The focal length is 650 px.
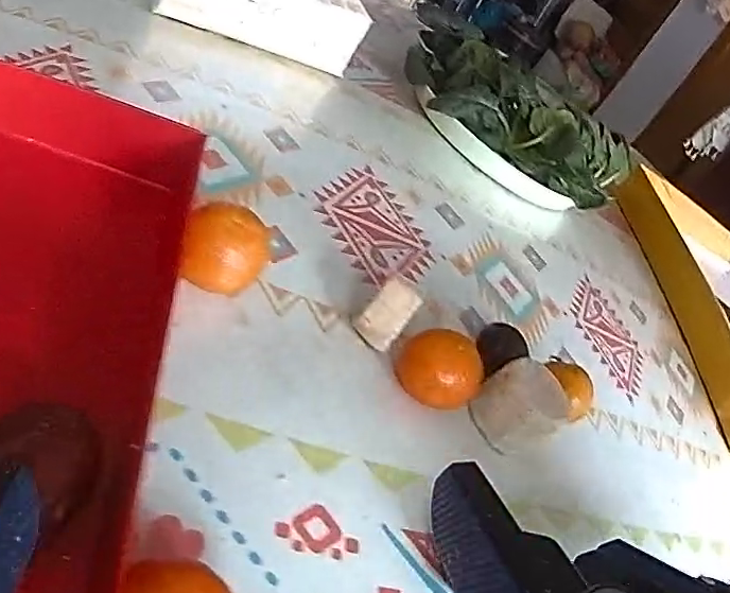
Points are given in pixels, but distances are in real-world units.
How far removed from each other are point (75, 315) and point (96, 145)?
8.4cm

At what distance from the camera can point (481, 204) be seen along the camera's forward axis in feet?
1.43

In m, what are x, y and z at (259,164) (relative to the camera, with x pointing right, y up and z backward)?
(-0.053, 0.068, -0.328)

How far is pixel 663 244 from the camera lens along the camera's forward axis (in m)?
0.55

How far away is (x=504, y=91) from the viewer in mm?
466

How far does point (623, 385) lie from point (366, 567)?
0.24 metres

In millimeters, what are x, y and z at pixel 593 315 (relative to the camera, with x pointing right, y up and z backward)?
(156, -13, -425)

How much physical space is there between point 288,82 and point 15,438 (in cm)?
32.3

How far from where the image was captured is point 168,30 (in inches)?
14.84

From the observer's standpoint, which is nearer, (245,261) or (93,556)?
(93,556)

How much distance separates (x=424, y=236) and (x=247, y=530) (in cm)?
21.5

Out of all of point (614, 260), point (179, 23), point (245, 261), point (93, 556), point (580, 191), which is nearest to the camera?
point (93, 556)

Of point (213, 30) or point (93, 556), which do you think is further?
point (213, 30)

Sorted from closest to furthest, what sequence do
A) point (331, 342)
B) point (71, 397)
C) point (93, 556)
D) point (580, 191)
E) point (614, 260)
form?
point (93, 556) < point (71, 397) < point (331, 342) < point (580, 191) < point (614, 260)

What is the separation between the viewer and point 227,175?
0.31 m

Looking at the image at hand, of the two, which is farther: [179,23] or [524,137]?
[524,137]

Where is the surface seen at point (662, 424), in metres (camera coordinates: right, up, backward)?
(0.196, -0.081, -0.387)

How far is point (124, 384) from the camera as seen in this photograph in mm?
196

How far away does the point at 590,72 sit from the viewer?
3.32 metres

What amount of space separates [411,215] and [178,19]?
19.7 cm

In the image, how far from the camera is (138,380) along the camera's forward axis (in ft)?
0.63

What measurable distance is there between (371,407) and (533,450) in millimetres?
92

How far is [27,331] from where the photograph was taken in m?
0.19
